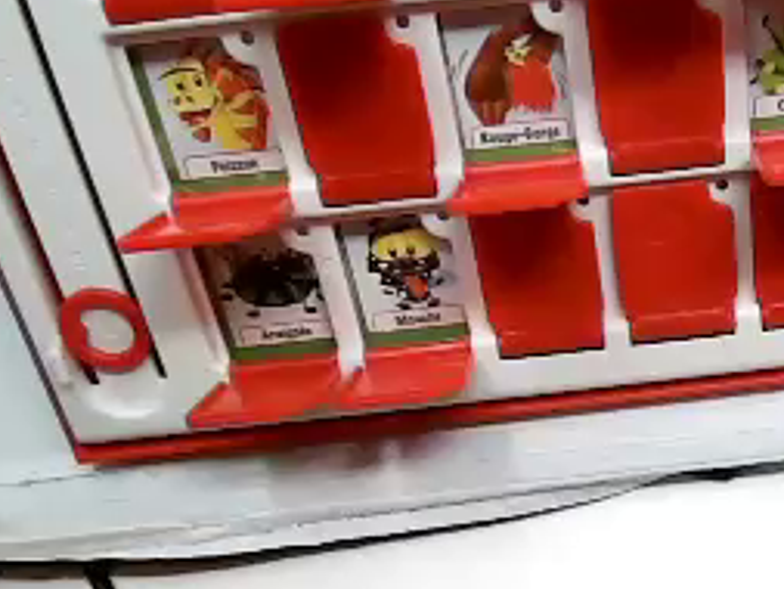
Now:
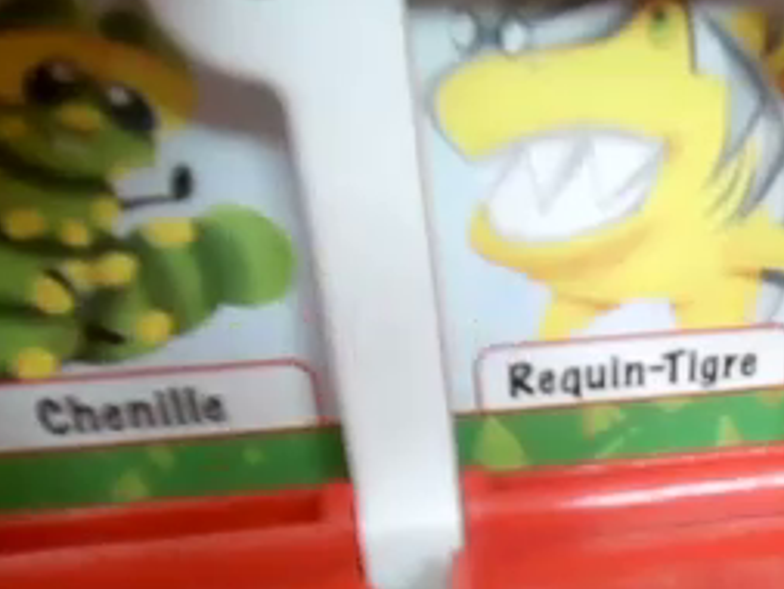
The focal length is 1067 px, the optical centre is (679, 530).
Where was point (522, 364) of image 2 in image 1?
out of view
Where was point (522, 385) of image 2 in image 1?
out of view
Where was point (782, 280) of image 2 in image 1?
out of view
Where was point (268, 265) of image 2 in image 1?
out of view
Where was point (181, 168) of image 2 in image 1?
out of view
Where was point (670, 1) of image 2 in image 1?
out of view
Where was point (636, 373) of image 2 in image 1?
out of view
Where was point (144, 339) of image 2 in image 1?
out of view
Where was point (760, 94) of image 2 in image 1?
out of view
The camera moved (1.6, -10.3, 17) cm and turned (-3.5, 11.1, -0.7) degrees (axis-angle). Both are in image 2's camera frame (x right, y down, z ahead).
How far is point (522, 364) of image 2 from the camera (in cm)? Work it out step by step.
Same point in image 1: out of view, so can't triangulate
Depth by eye ≈ 7.0 cm
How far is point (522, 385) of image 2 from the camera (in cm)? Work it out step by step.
Same point in image 1: out of view, so can't triangulate
Depth by eye ≈ 7.1 cm
